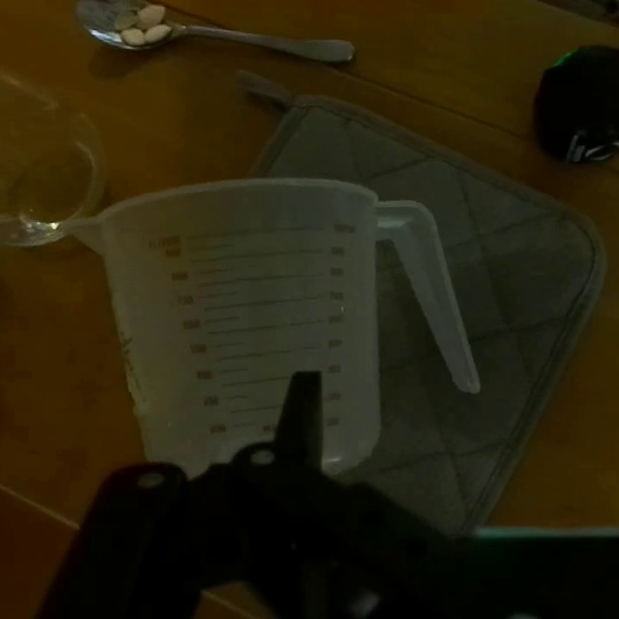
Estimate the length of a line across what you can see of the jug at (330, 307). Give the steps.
True size: about 15.9 cm
Endpoints: (125, 365), (448, 275)
Apparent size = sqrt((448 - 125)^2 + (365 - 275)^2) = 335 px
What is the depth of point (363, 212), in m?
0.253
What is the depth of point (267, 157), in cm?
37.3
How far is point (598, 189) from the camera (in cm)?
35.4
